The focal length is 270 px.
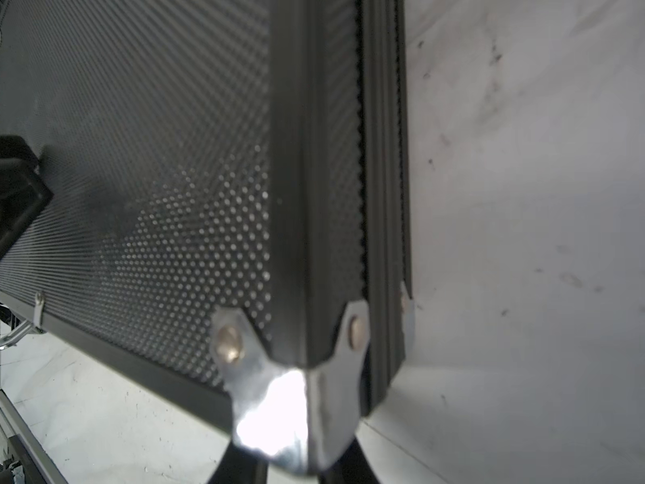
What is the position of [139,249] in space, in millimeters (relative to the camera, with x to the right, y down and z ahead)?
(-52, 2, 71)

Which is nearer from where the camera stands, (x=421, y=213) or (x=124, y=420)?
(x=421, y=213)

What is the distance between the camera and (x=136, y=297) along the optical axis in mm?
72

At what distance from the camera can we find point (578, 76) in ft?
0.252

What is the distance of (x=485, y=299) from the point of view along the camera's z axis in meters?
0.086

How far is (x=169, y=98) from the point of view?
63mm

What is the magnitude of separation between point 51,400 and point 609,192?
19.43 inches

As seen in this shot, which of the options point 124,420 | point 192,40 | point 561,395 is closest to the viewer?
point 192,40

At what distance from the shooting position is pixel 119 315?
2.99 inches

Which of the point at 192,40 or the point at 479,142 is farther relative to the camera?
the point at 479,142

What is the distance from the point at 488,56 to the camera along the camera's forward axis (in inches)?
3.38

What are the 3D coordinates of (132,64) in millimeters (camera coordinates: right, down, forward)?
(-54, -47, 71)

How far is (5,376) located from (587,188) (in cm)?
77.2

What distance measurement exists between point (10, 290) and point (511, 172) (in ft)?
0.841

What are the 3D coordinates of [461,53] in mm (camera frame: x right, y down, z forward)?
(43, -55, 89)

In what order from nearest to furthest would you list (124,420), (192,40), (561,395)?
(192,40) < (561,395) < (124,420)

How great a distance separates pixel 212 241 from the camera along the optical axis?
58 mm

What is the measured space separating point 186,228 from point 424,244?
74mm

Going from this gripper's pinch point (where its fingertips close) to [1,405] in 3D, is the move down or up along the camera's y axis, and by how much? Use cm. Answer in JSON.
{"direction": "down", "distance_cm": 22.2}

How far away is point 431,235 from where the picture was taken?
0.093 metres

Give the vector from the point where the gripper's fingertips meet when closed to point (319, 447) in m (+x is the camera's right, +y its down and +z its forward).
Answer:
(0.009, -0.016, -0.046)

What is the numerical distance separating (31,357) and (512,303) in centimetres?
56.0

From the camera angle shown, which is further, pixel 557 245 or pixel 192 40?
pixel 557 245

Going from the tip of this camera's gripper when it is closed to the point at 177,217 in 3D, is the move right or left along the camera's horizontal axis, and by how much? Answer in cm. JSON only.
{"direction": "left", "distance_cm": 2.6}

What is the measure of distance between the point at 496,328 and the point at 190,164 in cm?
9.4

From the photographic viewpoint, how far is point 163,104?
0.212 feet

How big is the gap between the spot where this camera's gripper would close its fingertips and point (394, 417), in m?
0.035
